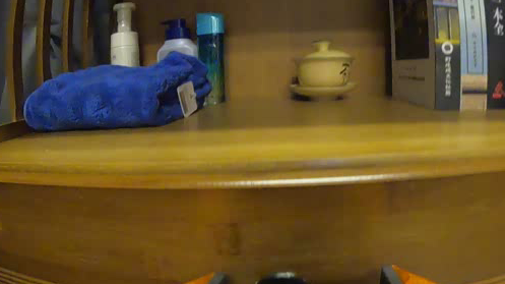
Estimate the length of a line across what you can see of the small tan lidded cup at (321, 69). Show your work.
True size ≈ 7.4 cm
Endpoints: (297, 69), (350, 69)
Size in pixels = 350 - 297 = 53 px
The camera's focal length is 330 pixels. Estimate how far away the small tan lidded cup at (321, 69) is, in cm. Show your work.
Depth = focal length · true size / size in pixels = 330 · 7.4 / 53 = 46.1 cm
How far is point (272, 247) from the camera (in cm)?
15.4
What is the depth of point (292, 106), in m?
0.408
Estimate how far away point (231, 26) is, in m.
0.521
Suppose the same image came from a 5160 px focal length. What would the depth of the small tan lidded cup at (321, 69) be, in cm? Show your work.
Depth = focal length · true size / size in pixels = 5160 · 7.4 / 53 = 720.5 cm
